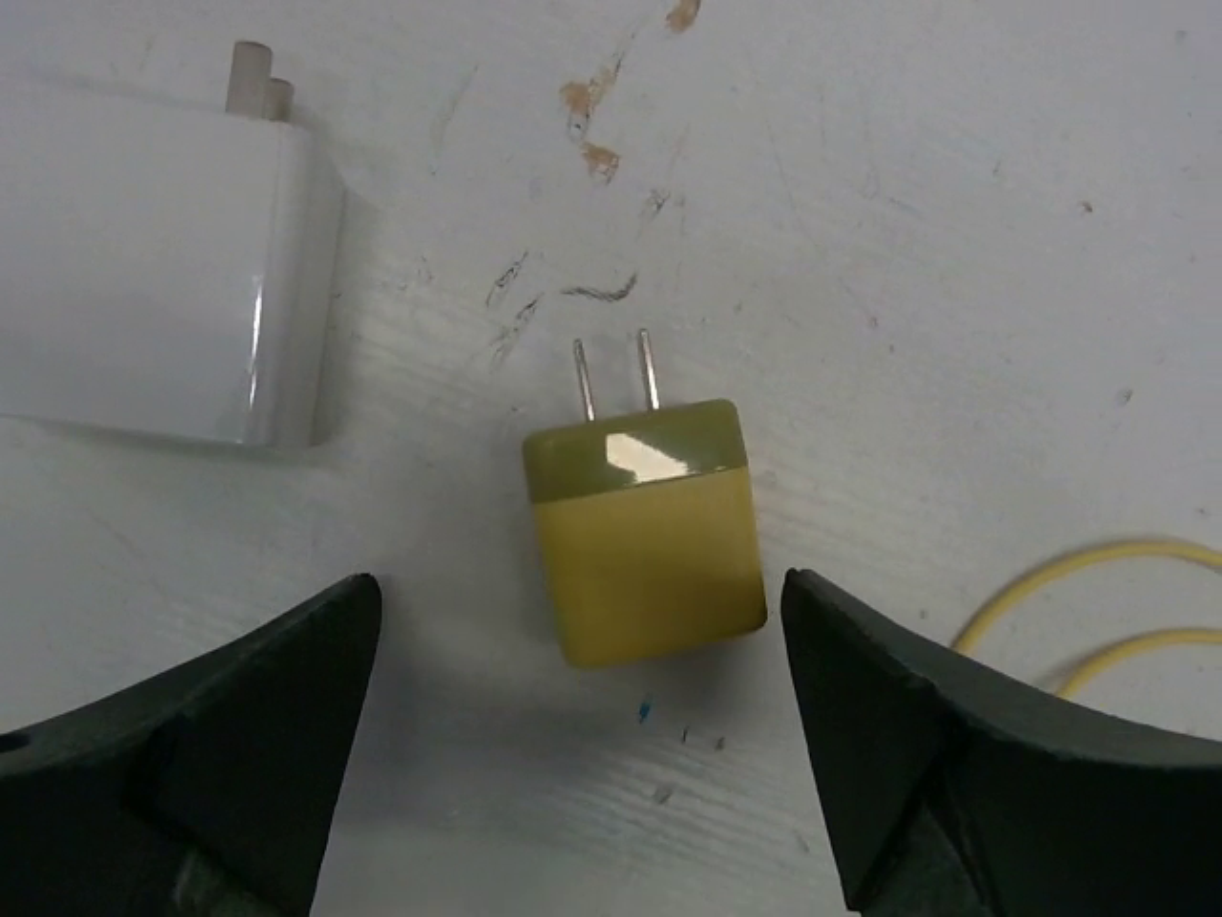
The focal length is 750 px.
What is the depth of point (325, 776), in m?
0.120
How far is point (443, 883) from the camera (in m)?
0.156
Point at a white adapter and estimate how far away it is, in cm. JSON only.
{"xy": [153, 270], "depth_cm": 12.2}
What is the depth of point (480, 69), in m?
0.157
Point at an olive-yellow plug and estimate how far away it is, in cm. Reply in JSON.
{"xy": [646, 539], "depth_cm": 13.4}
